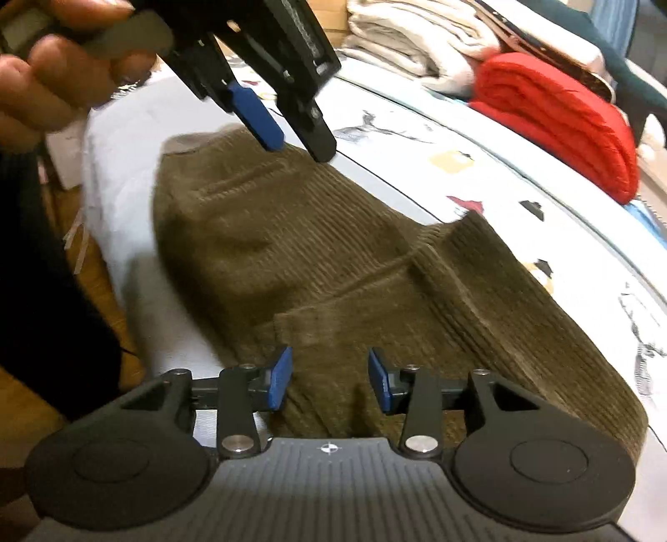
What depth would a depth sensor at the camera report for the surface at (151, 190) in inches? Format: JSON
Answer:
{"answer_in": 13.5}
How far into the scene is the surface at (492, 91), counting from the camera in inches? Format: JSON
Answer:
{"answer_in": 27.4}
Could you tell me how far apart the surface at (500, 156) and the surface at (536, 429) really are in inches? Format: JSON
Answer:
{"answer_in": 26.2}
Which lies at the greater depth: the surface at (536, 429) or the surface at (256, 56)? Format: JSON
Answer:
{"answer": "surface at (256, 56)"}
